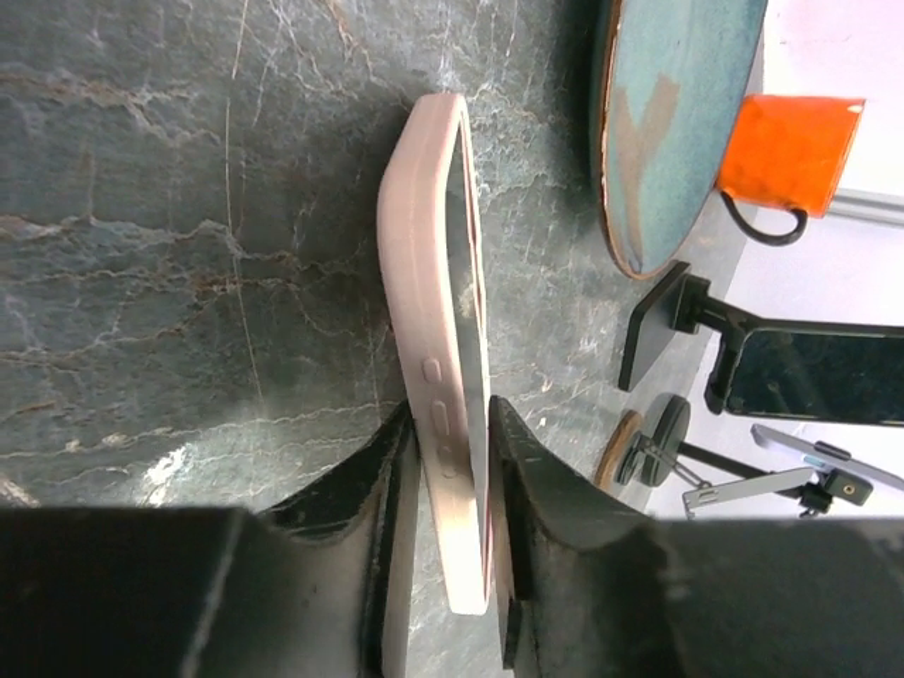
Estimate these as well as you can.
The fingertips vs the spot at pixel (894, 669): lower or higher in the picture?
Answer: higher
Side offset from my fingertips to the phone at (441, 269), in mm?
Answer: 2 left
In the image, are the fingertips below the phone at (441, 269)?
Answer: yes
